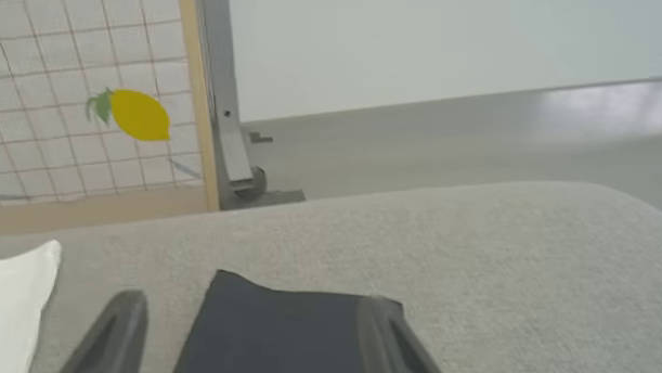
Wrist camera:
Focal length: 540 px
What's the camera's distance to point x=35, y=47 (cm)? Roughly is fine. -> ~65 centimetres
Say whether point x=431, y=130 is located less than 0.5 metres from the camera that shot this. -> Nope
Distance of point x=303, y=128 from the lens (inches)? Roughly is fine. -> ~41 inches
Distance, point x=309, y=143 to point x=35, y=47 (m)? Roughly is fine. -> ~0.53 metres
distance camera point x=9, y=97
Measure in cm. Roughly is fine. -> ~68 centimetres
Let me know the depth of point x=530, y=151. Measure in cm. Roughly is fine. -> ~105 centimetres
